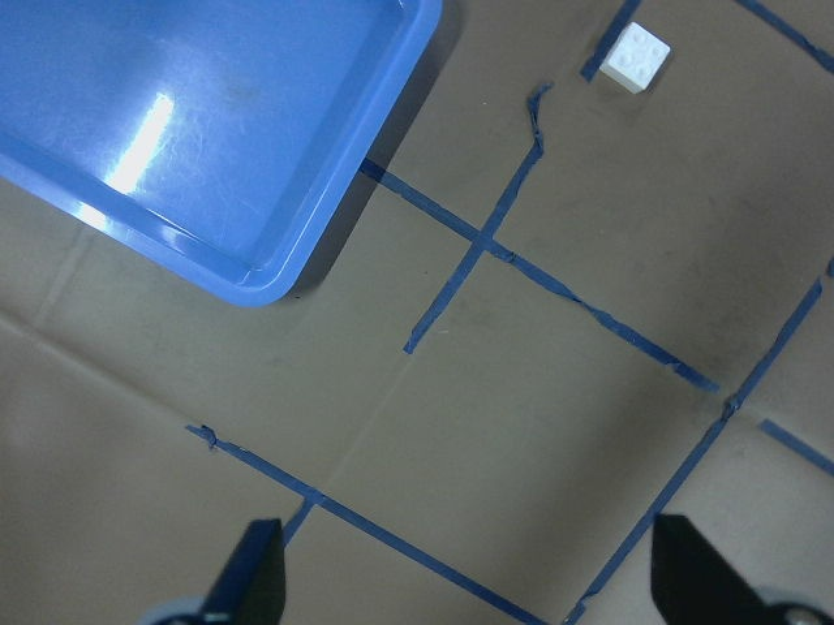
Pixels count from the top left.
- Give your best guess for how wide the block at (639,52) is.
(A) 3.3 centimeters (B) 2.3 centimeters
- (A) 3.3 centimeters
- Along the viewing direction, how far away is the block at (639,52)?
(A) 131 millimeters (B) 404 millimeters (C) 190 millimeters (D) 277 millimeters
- (B) 404 millimeters
